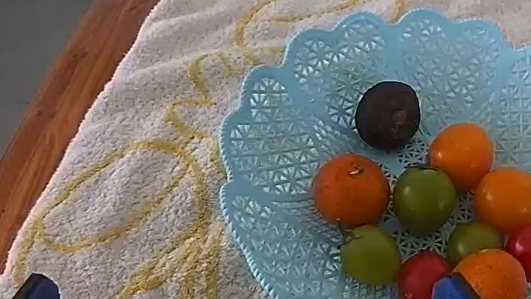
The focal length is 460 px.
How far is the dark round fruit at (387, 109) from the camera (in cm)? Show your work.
Real size: about 3.9 cm
Endpoints: (387, 81), (387, 150)
Size in pixels = 150 - 81 = 69 px
Distance = focal length * real size / size in pixels = 460 * 3.9 / 69 = 26.0 cm
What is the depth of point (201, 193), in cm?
26.4
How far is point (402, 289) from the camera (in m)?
0.198
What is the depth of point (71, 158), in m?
0.299
